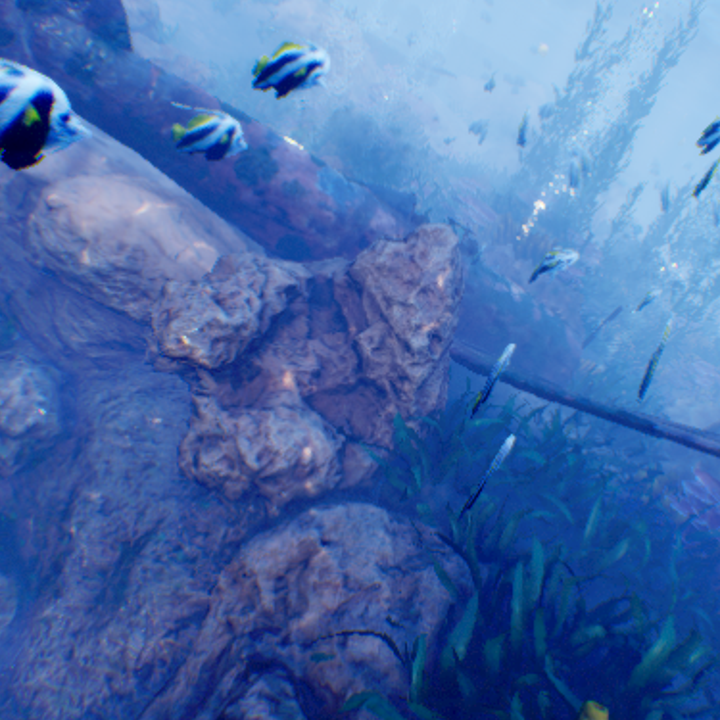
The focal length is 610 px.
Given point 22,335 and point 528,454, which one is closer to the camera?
point 528,454

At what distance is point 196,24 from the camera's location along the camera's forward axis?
1970 centimetres

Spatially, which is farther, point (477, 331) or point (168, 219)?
point (477, 331)

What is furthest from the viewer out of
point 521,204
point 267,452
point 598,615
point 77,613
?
point 521,204

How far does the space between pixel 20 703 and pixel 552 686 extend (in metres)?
5.08

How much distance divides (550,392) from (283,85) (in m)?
4.54

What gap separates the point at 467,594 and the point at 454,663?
86 centimetres

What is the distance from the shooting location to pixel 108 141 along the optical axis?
9102 mm

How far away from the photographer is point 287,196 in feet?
26.1

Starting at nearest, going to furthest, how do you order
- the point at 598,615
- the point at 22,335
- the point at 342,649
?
the point at 342,649 < the point at 598,615 < the point at 22,335

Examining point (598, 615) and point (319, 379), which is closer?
point (598, 615)

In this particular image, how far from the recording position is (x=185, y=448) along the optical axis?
635 centimetres

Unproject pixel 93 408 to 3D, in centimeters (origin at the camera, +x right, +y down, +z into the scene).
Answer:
(-323, 57, 806)

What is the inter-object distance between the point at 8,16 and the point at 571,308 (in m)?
11.1

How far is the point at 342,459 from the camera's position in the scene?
22.7 ft

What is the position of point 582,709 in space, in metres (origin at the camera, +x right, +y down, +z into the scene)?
(1.39, 2.14, 3.74)

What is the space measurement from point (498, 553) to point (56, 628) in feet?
14.6

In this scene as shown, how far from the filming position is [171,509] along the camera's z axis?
6.76 meters

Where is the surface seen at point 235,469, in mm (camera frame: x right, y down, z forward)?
(-1147, 1032, 6107)

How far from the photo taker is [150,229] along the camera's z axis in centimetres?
711

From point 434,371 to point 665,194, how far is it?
7050 mm

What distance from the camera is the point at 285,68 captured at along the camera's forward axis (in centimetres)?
393

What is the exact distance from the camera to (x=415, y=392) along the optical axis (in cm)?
687
